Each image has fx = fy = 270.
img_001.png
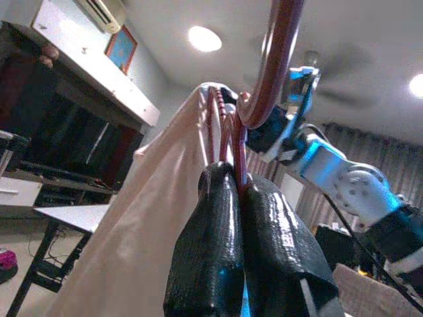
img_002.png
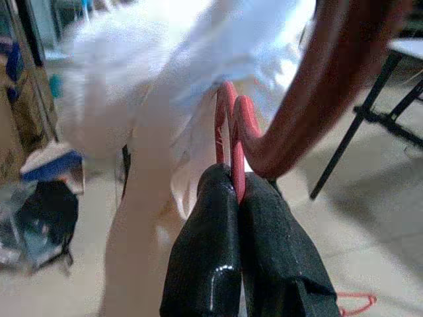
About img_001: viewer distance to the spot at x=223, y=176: 3 inches
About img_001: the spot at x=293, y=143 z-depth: 13 inches
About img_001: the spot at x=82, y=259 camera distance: 8 inches
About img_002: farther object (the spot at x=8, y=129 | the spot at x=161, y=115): the spot at x=8, y=129
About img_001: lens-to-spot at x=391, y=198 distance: 12 inches
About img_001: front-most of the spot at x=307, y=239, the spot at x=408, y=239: the spot at x=307, y=239
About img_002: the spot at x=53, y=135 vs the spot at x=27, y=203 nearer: the spot at x=27, y=203
